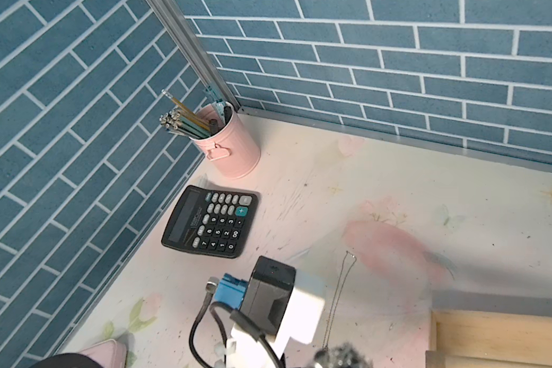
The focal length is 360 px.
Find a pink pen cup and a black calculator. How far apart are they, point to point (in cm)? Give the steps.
Pink pen cup: at (231, 149), depth ≈ 66.5 cm
Black calculator: at (210, 220), depth ≈ 64.7 cm
Offset across the image ≈ 12.4 cm
Depth offset = 66.5 - 64.7 = 1.8 cm
Straight-line distance = √(offset across the image² + depth offset²) = √(12.4² + 1.8²) = 12.5 cm
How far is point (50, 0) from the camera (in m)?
0.553
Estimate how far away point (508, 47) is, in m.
0.449
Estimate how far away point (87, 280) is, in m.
0.690
